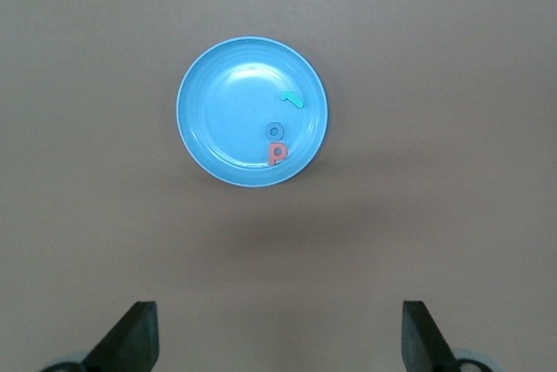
Please estimate how far the blue plate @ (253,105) lies ahead of the gripper tips along its pointing axis. I need it in mm. Just the number.
407
How should I move — left/right, up/down — so the gripper aims at the blue plate (mm)?
64 to the left, 90 up
